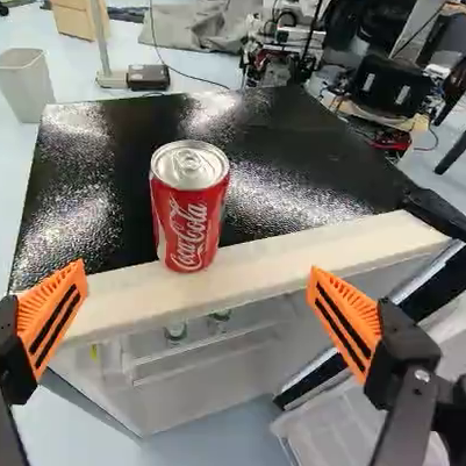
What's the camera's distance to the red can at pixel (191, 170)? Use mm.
The depth is 189 millimeters.
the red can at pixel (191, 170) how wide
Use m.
Roughly 0.052 meters.
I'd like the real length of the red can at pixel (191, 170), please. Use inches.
I make the red can at pixel (191, 170) about 4.4 inches.
